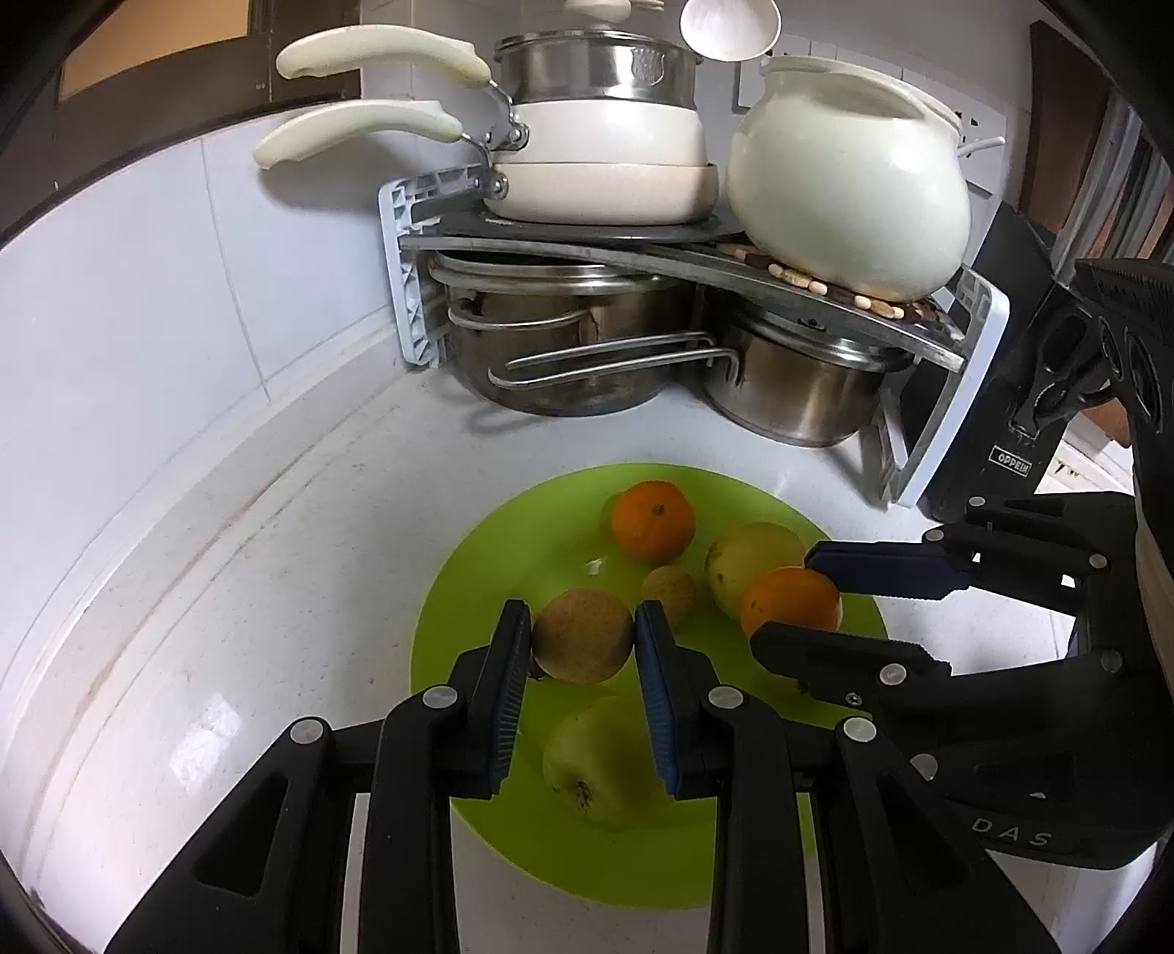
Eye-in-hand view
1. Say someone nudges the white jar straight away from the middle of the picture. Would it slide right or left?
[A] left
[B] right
[B]
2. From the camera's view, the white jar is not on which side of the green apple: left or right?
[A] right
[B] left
[B]
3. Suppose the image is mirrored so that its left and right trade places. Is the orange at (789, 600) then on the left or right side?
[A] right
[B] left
[B]
